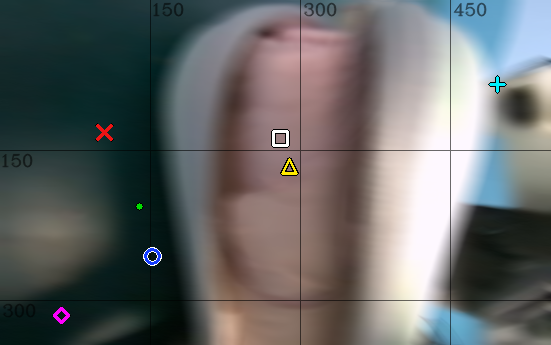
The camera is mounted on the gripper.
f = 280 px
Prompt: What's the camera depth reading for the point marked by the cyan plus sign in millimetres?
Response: Around 133 mm

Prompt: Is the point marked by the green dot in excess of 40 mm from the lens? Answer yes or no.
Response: Yes

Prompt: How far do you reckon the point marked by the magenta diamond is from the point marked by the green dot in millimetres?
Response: Around 24 mm

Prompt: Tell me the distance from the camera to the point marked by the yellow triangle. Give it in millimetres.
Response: Around 59 mm

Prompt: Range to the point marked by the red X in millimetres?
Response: Around 60 mm

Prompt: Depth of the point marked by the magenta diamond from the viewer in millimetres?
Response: Around 62 mm

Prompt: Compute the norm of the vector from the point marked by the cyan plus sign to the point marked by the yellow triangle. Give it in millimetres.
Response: Around 140 mm

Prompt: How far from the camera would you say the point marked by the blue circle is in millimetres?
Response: Around 77 mm

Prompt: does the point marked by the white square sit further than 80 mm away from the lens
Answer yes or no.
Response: No

